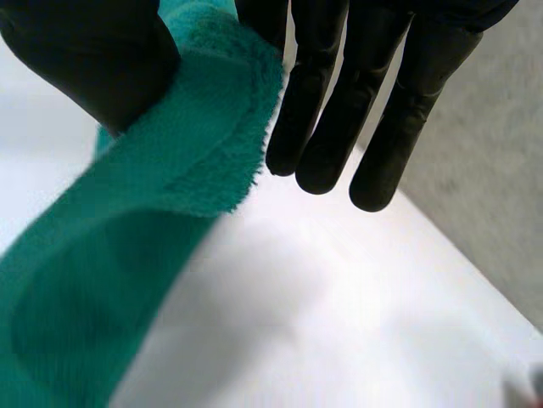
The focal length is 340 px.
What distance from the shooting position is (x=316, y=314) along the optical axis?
296 millimetres

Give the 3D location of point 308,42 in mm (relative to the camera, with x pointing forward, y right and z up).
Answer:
(124, 15, 59)

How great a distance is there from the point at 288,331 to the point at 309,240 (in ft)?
0.401

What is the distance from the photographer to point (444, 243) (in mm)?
615

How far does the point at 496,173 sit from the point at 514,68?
17.5 cm

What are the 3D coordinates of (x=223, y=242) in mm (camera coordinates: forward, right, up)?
(295, -40, -36)

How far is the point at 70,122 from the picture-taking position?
0.971ft

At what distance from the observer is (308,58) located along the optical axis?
0.129m

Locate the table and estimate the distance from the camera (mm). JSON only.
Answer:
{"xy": [339, 323], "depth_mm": 305}

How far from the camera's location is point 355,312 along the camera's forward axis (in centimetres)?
32.7

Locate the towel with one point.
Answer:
[170,188]

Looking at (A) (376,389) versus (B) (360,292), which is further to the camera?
(B) (360,292)

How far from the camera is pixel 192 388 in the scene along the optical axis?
198 millimetres

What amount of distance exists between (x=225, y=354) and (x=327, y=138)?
170mm

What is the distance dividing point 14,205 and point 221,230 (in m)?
0.153

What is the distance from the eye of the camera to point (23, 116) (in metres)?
0.274

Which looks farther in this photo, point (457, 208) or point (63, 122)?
point (457, 208)

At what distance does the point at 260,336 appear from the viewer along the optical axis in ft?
0.818

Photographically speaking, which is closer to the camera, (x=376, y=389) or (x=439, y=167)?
(x=376, y=389)
